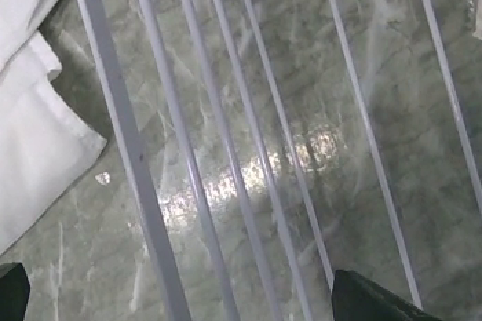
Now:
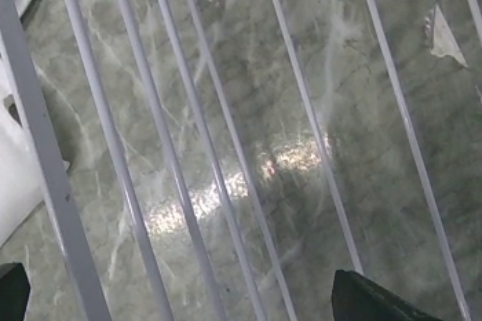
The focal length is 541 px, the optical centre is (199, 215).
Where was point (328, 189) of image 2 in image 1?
[367, 168]
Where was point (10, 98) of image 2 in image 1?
[52, 74]
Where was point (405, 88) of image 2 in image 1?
[450, 69]
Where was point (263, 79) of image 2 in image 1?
[305, 59]
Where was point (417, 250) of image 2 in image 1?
[454, 228]
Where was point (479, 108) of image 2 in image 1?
out of view
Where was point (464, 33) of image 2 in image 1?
out of view
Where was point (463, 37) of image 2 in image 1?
out of view
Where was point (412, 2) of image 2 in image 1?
out of view
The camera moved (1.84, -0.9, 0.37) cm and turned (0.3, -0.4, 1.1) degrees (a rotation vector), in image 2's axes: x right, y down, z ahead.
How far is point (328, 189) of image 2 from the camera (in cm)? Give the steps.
Match in image 1: (367, 168)
Lens distortion: small
Without the rotation = (367, 168) rotated by (-0.3, 0.4, -1.1) degrees = (370, 167)
Parallax in x = 370 - 328 = 42 px
Pixels from centre = 370 - 199 = 171 px
Depth = (focal length * move right - pixels from centre * move ahead) / parallax = (541 * 1.84 - 171 * 0.37) / 42 = (995.44 - 63.27) / 42 = 932.17 / 42 = 22.2 cm
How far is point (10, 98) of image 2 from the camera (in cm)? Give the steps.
Match in image 1: (52, 74)
Lens distortion: small
Without the rotation = (52, 74) rotated by (-0.3, 0.4, -1.1) degrees = (54, 80)
Parallax in x = 54 - 10 = 44 px
Pixels from centre = 54 - 199 = -145 px
Depth = (focal length * move right - pixels from centre * move ahead) / parallax = (541 * 1.84 - (-145) * 0.37) / 44 = (995.44 - (-53.65)) / 44 = 1049.09 / 44 = 23.8 cm
